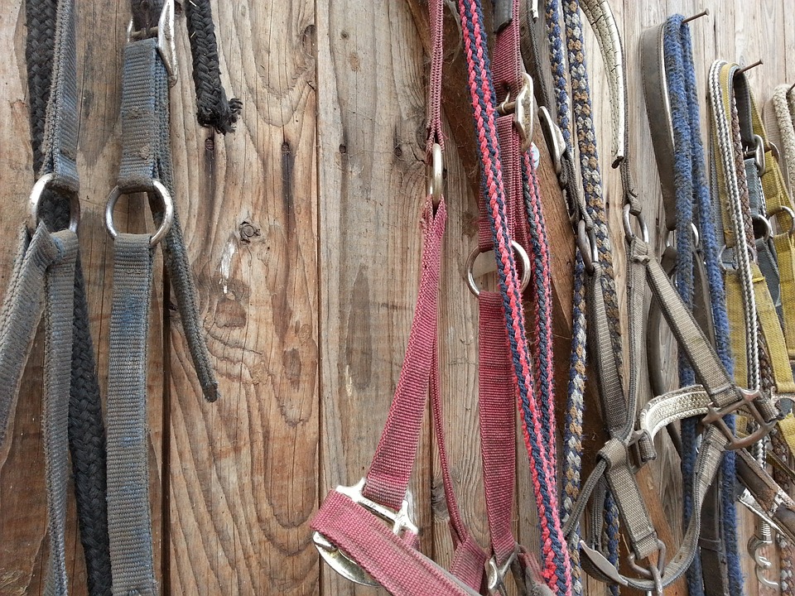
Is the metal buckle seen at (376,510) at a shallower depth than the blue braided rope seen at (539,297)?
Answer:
yes
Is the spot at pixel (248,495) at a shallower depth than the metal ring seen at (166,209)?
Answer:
no
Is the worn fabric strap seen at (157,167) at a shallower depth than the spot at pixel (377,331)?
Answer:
yes
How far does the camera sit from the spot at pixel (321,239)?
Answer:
671mm
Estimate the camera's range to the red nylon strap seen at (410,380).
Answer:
584mm
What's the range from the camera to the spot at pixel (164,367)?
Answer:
587mm
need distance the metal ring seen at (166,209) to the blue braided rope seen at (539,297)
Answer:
335mm
